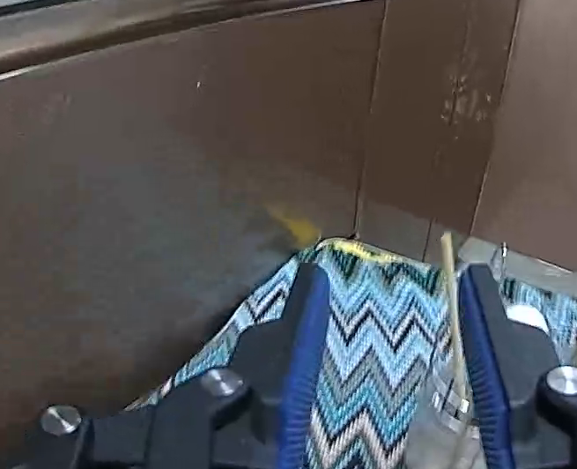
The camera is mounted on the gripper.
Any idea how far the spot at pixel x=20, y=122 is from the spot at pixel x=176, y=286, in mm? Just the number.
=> 202
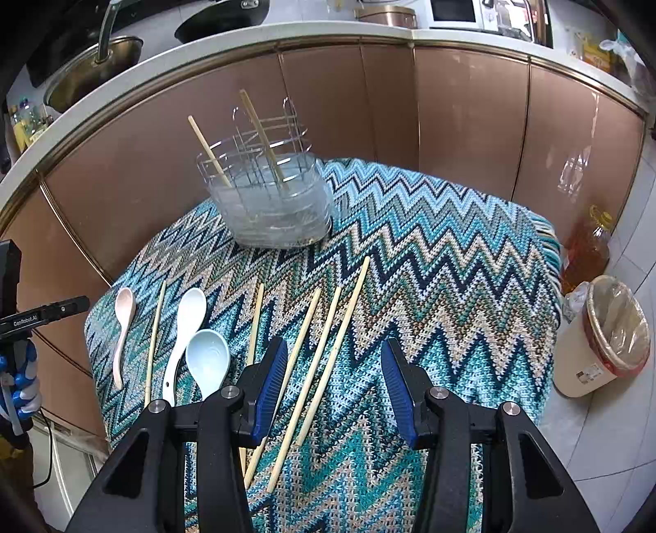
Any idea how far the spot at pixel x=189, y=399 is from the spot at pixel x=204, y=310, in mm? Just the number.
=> 96
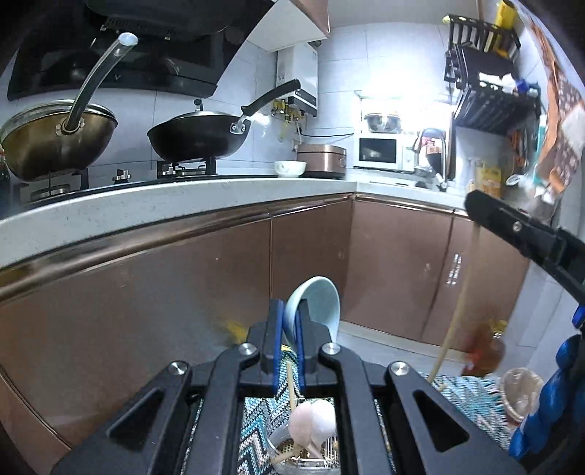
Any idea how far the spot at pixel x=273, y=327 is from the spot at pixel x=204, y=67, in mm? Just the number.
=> 955
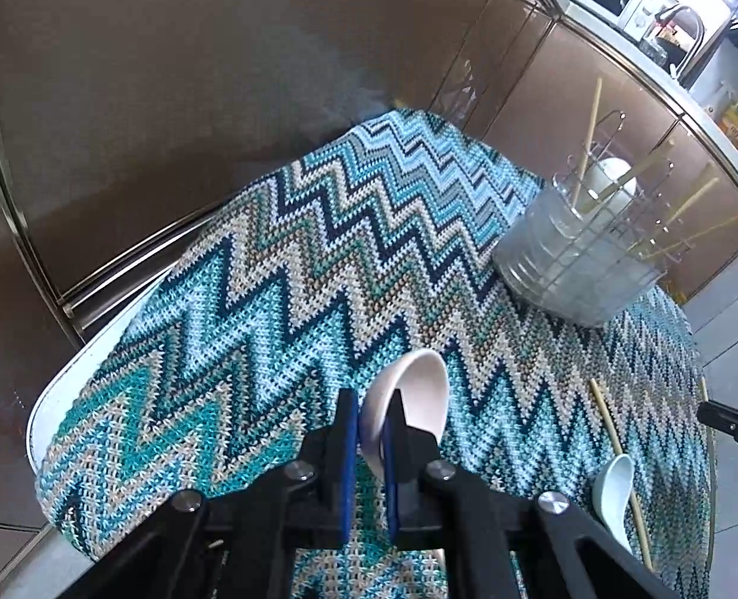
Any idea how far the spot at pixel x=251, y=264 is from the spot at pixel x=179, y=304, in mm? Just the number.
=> 50
